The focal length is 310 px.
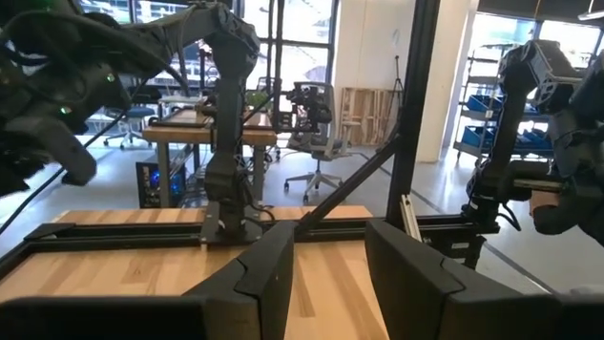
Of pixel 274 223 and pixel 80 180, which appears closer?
pixel 80 180

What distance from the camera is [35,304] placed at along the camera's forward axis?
1.35 inches

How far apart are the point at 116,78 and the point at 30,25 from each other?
0.080 meters

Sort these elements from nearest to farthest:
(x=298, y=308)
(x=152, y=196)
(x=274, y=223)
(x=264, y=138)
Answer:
(x=298, y=308) → (x=274, y=223) → (x=264, y=138) → (x=152, y=196)

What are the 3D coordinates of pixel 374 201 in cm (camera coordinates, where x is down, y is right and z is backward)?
(30.2, 70.5, -300.2)

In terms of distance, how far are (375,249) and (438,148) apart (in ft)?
15.127

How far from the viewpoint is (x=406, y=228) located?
647mm

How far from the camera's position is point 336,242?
2.202 feet

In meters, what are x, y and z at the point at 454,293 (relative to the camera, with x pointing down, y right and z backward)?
(0.024, 0.029, -0.058)

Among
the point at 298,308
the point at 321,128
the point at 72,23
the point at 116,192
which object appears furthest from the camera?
the point at 116,192

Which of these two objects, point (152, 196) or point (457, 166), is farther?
point (457, 166)

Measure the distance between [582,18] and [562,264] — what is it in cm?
407.7

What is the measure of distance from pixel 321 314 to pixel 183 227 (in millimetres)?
364

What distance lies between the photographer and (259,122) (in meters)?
1.997

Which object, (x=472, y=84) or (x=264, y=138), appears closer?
(x=264, y=138)

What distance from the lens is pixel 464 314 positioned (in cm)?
5.3

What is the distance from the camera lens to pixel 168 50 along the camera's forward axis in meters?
0.389

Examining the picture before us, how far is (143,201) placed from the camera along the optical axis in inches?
91.25

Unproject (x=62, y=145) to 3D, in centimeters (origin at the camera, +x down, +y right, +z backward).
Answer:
(-1.7, -16.9, -21.7)

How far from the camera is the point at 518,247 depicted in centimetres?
246.1

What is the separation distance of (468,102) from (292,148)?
2.696m

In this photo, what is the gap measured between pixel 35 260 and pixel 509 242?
3023 mm

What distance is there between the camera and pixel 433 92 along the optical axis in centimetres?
405.1
